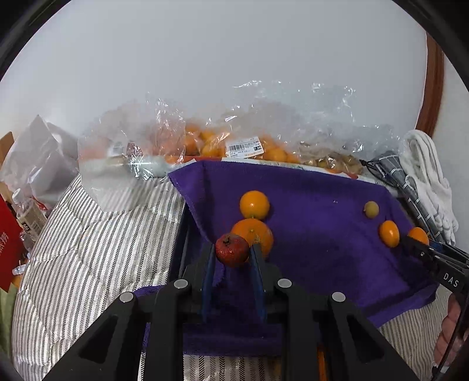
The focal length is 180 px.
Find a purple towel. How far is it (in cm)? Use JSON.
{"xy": [328, 248], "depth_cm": 17.9}
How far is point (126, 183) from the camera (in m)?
0.231
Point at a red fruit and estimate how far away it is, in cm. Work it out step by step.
Pixel: (232, 248)
Endpoints: (224, 264), (239, 235)
Apparent span = sqrt((239 - 224)**2 + (264 - 235)**2) = 33 px
Physical span ~ 2.1 cm
Depth = focal length * physical span / apparent span = 180 * 2.1 / 33 = 11.5 cm
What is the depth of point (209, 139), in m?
0.278
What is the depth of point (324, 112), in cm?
27.2
